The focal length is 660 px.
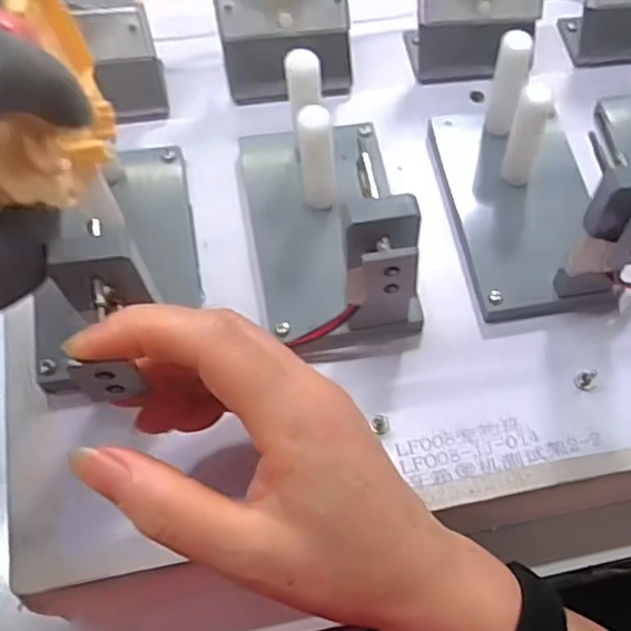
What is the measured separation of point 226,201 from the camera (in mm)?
354

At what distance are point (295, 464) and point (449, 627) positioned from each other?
0.270 feet

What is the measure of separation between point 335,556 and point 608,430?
146mm

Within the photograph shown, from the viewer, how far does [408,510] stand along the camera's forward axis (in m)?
0.220

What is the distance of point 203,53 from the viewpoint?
40.7 cm

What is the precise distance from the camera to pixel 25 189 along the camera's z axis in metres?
0.245

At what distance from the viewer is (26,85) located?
21.2 cm

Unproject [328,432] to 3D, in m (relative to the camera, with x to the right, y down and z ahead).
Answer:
(0.006, 0.039, 0.212)

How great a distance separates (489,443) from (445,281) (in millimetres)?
85

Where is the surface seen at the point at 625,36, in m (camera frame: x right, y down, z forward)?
(0.172, -0.147, 0.367)

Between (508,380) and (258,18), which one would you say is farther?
(258,18)

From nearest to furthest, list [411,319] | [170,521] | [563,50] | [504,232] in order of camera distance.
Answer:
1. [170,521]
2. [411,319]
3. [504,232]
4. [563,50]

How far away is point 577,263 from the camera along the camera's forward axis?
0.285 meters

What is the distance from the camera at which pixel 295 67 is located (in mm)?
316

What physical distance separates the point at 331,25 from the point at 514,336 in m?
0.183

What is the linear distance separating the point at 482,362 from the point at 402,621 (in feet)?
0.424

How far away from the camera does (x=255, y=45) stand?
369 millimetres

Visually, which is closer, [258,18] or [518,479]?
[518,479]

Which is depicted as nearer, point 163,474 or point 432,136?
point 163,474

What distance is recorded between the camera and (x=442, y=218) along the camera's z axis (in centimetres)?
34.1

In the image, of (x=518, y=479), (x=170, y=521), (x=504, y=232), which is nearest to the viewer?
(x=170, y=521)

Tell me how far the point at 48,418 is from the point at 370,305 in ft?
0.473

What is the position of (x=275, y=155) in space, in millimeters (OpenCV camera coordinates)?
(-15, -74, 351)
